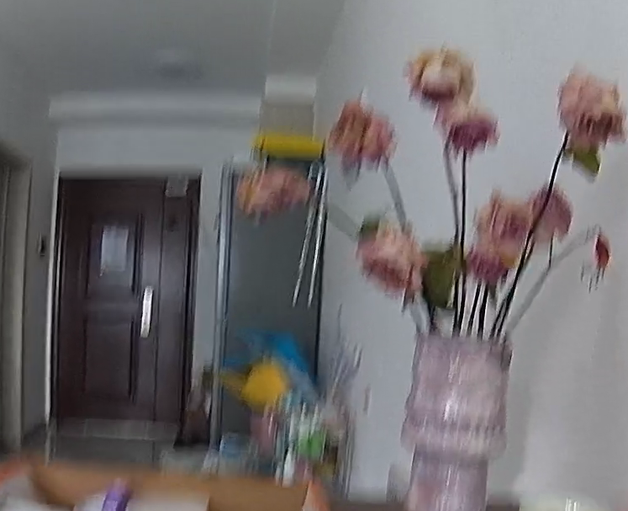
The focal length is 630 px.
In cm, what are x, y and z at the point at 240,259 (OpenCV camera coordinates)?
(-38.3, 2.1, 327.3)

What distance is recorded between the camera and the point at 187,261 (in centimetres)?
486.8

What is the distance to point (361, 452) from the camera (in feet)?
6.822

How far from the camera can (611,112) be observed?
1.841ft

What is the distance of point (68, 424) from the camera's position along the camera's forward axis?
180.38 inches

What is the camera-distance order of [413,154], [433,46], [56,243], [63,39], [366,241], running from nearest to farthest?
[366,241] < [433,46] < [413,154] < [63,39] < [56,243]

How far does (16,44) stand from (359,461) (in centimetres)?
318.7

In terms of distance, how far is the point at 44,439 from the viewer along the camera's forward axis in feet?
13.615

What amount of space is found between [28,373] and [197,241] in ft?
5.413

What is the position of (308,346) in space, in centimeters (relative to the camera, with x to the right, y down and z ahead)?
(-3.1, 47.5, 327.1)

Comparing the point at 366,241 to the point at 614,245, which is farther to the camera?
the point at 614,245

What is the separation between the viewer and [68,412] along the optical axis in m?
4.603

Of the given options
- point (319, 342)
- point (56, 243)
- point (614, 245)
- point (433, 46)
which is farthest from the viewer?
point (56, 243)

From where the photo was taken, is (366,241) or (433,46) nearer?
(366,241)

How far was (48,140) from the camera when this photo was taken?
458.9 cm

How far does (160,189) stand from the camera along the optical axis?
192.71 inches

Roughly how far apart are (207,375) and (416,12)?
10.874 feet

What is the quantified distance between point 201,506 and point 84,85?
4.304 meters

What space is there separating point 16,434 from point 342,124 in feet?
13.311

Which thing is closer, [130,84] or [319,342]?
[319,342]

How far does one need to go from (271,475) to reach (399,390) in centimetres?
87.6

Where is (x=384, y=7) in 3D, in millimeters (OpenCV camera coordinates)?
(274, -905, 2133)

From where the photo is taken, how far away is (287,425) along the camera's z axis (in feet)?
7.402
